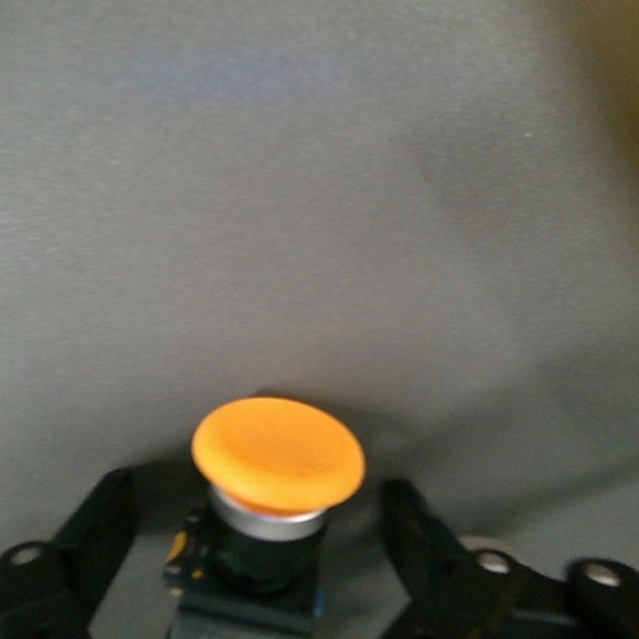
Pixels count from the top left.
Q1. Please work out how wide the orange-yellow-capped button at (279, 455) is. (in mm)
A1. About 40 mm.

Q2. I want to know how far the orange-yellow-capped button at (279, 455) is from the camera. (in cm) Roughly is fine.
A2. It's 12 cm away.

